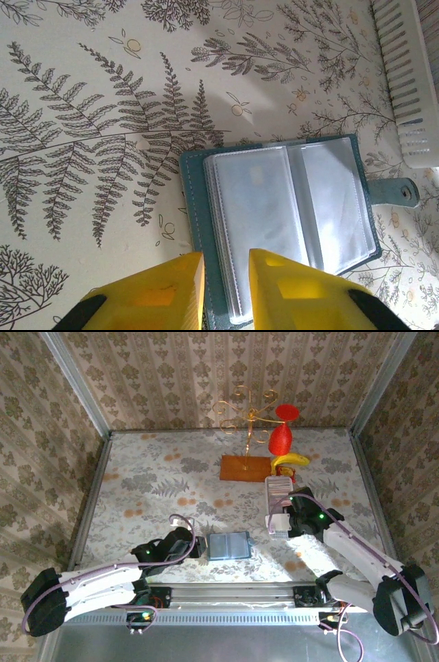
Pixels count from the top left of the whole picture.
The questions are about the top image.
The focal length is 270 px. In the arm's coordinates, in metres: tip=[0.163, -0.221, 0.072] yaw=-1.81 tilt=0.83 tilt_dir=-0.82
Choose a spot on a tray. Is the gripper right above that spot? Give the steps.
Tray: pixel (412, 89)
Spot straight below the gripper: (171, 250)
Gap right in the image ≈ 0.221 m
Gap up in the image ≈ 0.134 m
Image right, in the arm's axes = (cos(yaw), sin(yaw)) = (cos(-1.81), sin(-1.81)) = (-0.237, -0.972)
Image up, in the arm's axes = (-sin(yaw), cos(yaw)) = (0.972, -0.237)
Move = gap right * image right + gap up * image up = 0.221 * (-0.237, -0.972) + 0.134 * (0.972, -0.237) = (0.078, -0.247) m
Target = tip + move = (0.163, -0.221) + (0.078, -0.247) = (0.241, -0.468) m
Distance to move = sqrt(0.078^2 + (-0.247)^2) = 0.259 m
Lined up (within 0.02 m)? 0.259 >= 0.02, so no
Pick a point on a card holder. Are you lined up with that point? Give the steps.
Card holder: pixel (288, 206)
Spot straight below the gripper: (171, 250)
Gap right in the image ≈ 0.074 m
Gap up in the image ≈ 0.024 m
Image right, in the arm's axes = (cos(yaw), sin(yaw)) = (cos(-1.81), sin(-1.81)) = (-0.237, -0.972)
Image up, in the arm's axes = (-sin(yaw), cos(yaw)) = (0.972, -0.237)
Move = gap right * image right + gap up * image up = 0.074 * (-0.237, -0.972) + 0.024 * (0.972, -0.237) = (0.006, -0.078) m
Target = tip + move = (0.163, -0.221) + (0.006, -0.078) = (0.169, -0.299) m
Distance to move = sqrt(0.006^2 + (-0.078)^2) = 0.078 m
Lined up (within 0.02 m)? 0.078 >= 0.02, so no
